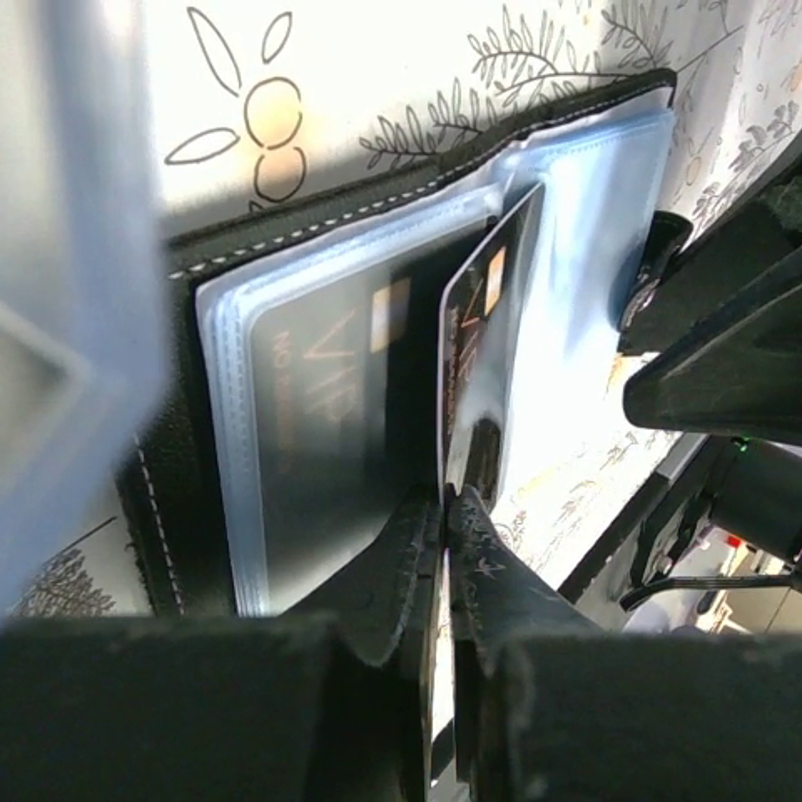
[request] Compute the distance from the fingertips to the card holder at (326, 271). In inches, please.
[reply] About 2.5 in.
[request] Which way, and how far, should the hand shift sideways to be centered on the black credit card at (480, 313) (inches)?
[reply] 0.3 in right to line up with the black credit card at (480, 313).
[request] From the tips of the fingers, how far forward along the approach axis is the black credit card at (480, 313) (inches)?
[reply] 0.7 in more.
